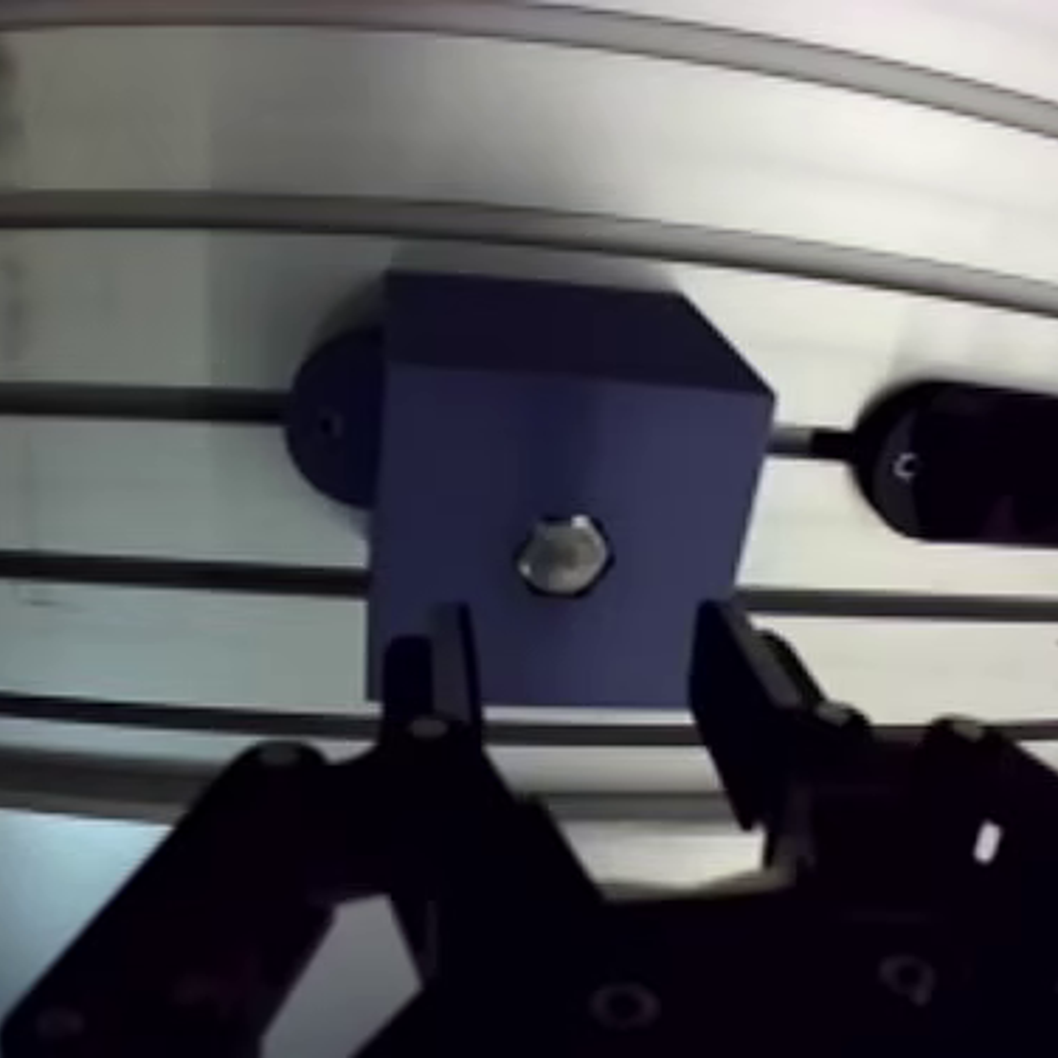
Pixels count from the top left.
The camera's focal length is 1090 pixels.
Prompt: Before I do anything, I need to know how wide the bolt seen at x=564, y=561 is.
A) 3.0 cm
B) 1.9 cm
Response: B)

Prompt: Tell me the distance between the camera and the bolt seen at x=564, y=561.
A) 21.1 cm
B) 13.5 cm
Response: A)

